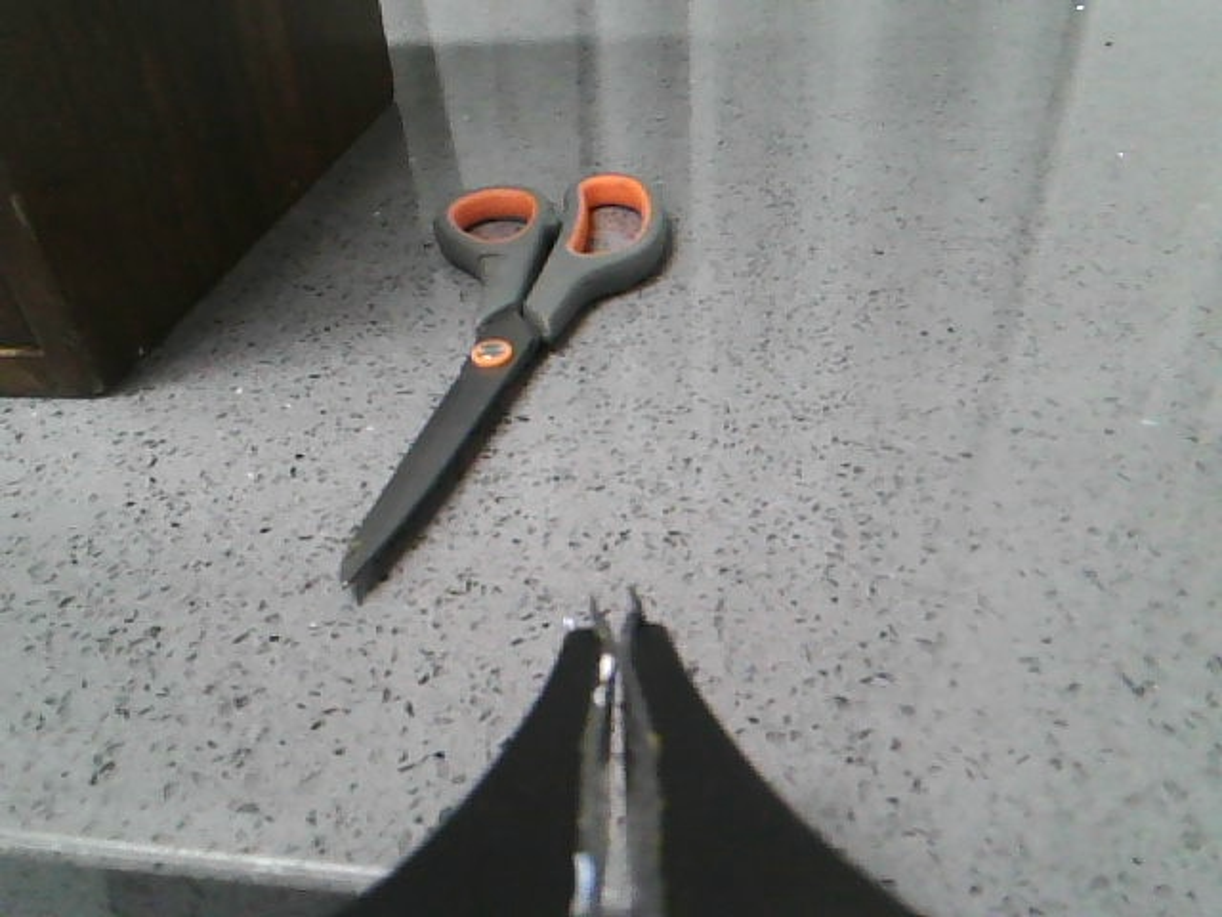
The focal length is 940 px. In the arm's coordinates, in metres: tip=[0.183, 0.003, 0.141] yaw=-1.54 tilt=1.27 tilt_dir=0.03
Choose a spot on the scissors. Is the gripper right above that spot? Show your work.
Scissors: at (512, 339)
Spot straight below the gripper: (631, 883)
Offset right in the picture ≈ -0.031 m
Offset up in the picture ≈ 0.155 m
Picture right, in the arm's axes = (cos(yaw), sin(yaw)) = (cos(-1.54), sin(-1.54)) = (0.031, -1.000)
Picture up, in the arm's axes = (-sin(yaw), cos(yaw)) = (1.000, 0.031)
Move = offset right × picture right + offset up × picture up = -0.031 × (0.031, -1.000) + 0.155 × (1.000, 0.031) = (0.154, 0.036) m
Target = tip + move = (0.183, 0.003) + (0.154, 0.036) = (0.337, 0.039) m
Distance to move = √(0.154² + 0.036²) = 0.158 m
Lined up (within 0.02 m)? 0.158 ≥ 0.02, so no
